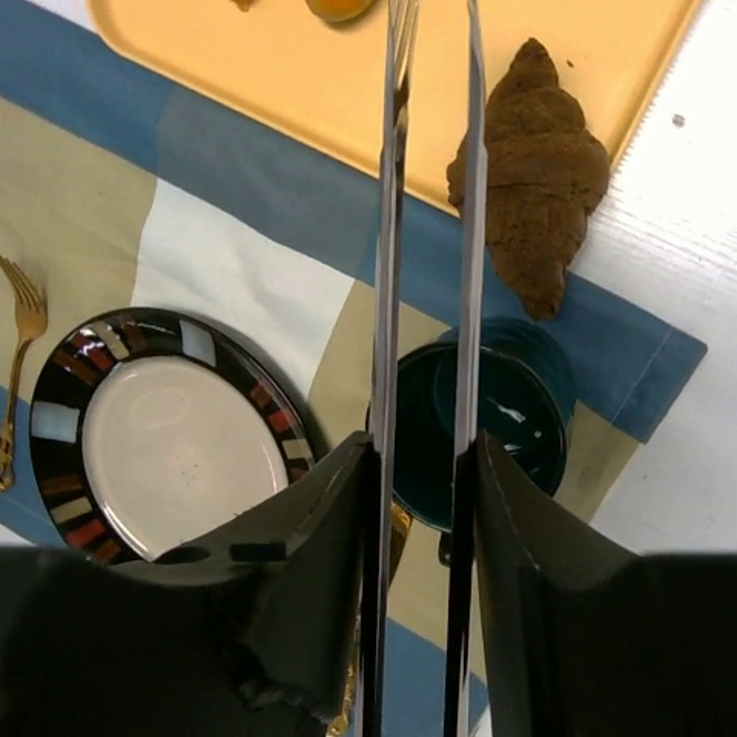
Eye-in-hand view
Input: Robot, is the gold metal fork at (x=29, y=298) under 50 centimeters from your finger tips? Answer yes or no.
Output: yes
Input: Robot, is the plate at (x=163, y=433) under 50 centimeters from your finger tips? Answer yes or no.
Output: yes
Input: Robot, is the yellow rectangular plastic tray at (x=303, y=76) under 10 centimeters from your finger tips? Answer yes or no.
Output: no
